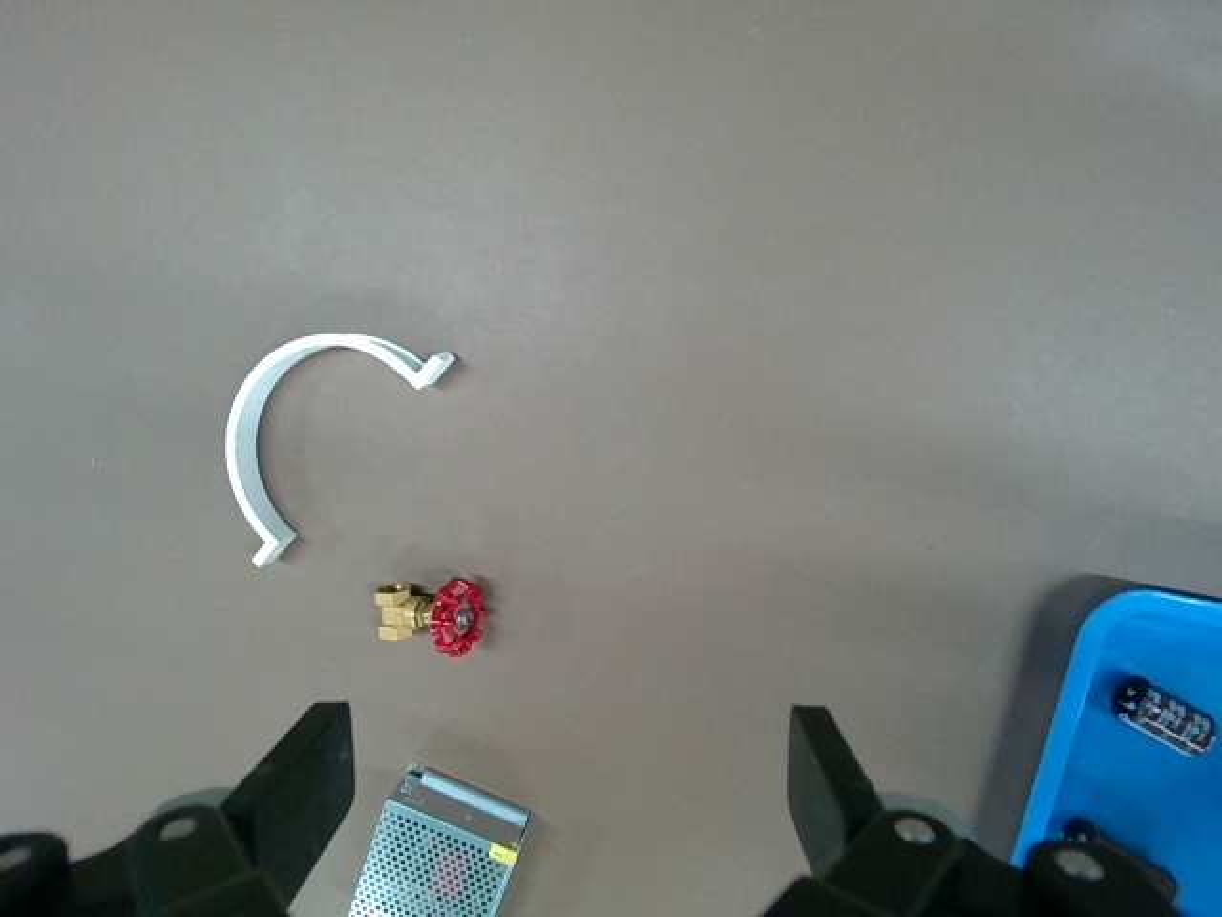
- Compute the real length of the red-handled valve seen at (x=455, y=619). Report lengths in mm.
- 50 mm, roughly.
